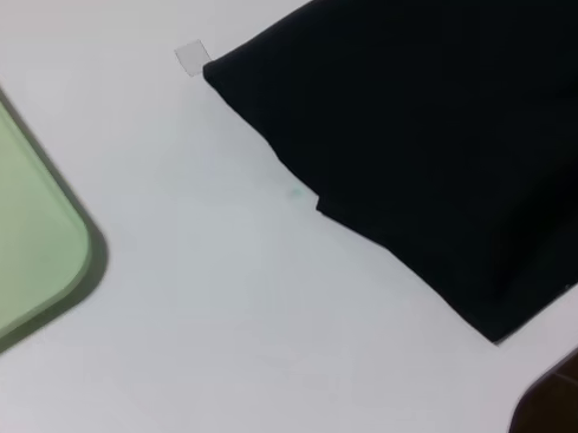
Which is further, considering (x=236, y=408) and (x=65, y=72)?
(x=65, y=72)

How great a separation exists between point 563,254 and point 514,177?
4.9 cm

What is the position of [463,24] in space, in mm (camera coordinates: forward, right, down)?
(457, 109, -120)

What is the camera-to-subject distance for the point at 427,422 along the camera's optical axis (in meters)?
0.353

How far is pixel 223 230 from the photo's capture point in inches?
16.20

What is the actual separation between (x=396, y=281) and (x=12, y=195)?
0.760 feet

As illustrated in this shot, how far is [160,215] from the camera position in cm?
41.9

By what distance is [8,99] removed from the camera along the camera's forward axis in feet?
1.532

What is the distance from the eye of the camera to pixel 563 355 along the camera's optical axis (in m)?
0.366

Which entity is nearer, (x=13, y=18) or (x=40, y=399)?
(x=40, y=399)

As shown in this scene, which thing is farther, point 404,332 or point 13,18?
point 13,18

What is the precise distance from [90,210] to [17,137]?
75 millimetres

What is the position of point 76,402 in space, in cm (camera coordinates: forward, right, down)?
(36.7, -10.9, 9.6)

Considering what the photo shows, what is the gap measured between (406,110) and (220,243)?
136 mm

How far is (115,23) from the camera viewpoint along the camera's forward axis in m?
0.498

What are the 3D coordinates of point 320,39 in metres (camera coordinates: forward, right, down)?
(0.458, 0.020, -0.113)

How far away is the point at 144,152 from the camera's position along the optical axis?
442mm

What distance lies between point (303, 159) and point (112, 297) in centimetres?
13.4

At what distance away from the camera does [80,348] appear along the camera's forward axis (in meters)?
0.382

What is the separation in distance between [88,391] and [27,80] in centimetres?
22.1

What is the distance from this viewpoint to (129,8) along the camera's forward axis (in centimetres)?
50.4
